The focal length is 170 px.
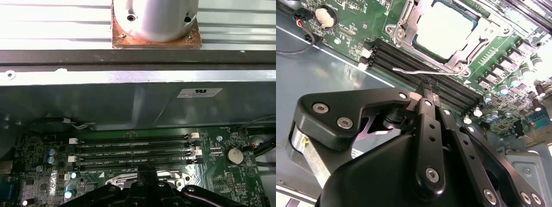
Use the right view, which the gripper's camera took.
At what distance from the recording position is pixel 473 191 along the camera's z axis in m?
0.07

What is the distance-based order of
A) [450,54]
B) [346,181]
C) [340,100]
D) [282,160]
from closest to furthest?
1. [346,181]
2. [340,100]
3. [282,160]
4. [450,54]

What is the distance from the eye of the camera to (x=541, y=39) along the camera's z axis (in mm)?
147

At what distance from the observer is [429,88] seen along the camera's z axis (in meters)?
0.15

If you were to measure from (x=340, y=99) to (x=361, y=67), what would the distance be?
0.408ft

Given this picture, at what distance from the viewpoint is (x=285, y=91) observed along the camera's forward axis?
16.2 centimetres

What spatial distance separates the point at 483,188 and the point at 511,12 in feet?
0.45

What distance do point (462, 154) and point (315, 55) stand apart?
0.647 feet

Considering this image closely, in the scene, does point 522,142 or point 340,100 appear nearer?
point 340,100

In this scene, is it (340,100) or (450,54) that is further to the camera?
(450,54)

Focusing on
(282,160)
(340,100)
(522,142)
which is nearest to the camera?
(340,100)

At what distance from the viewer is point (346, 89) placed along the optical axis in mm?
191

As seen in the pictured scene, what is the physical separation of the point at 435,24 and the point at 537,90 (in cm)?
12.7

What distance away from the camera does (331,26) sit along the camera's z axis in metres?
0.18

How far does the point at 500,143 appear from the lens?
0.25 m

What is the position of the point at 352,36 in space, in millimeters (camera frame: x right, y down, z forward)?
(-69, -74, 191)

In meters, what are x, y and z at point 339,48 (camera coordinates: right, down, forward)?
(-0.090, -0.066, 0.208)

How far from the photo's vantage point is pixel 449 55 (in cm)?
17.2

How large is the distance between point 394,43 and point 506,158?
0.18 metres

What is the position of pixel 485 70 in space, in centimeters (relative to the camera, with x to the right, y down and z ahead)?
(7.7, -3.4, 18.2)

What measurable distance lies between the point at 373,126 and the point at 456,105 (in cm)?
14.6

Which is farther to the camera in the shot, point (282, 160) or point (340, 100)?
point (282, 160)

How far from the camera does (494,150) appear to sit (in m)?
0.11
